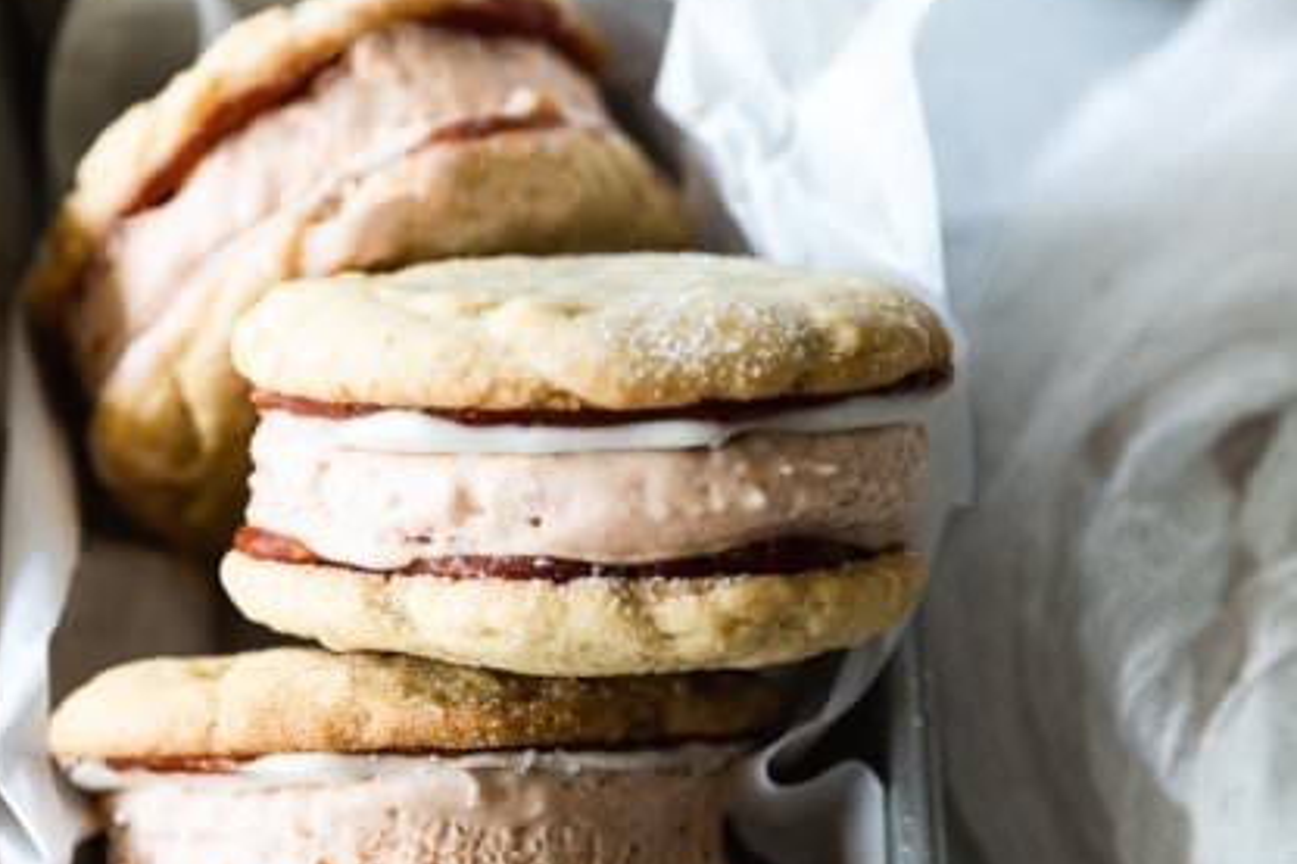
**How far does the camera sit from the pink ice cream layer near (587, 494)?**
41.2 cm

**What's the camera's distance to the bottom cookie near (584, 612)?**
41.2 cm

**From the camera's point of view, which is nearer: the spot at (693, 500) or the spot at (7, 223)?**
the spot at (693, 500)

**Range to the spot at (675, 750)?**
44.7 cm

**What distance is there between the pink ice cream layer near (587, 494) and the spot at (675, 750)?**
4.5 cm

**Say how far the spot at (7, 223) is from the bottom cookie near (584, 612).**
12.4 cm

